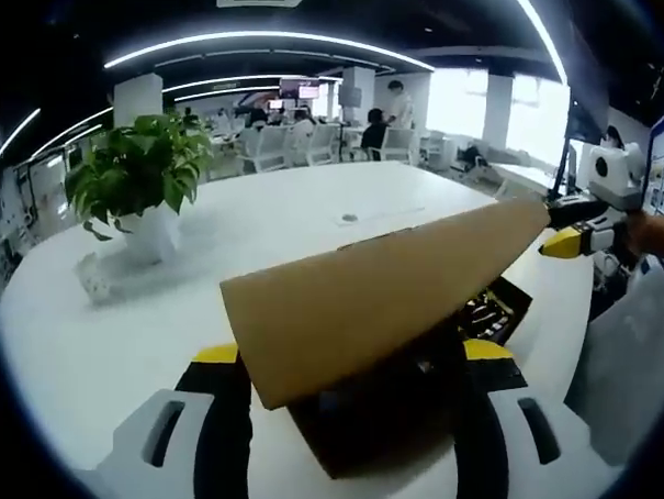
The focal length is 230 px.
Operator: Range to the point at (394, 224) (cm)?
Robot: 56.4 cm.
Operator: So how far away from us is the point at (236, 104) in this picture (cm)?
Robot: 526.4 cm.
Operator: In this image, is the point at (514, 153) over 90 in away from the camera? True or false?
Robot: True.
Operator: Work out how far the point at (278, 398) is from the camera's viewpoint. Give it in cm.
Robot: 6.8 cm.
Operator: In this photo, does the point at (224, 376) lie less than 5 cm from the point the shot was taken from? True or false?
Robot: False.
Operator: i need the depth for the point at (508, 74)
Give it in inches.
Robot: 110.1 in.
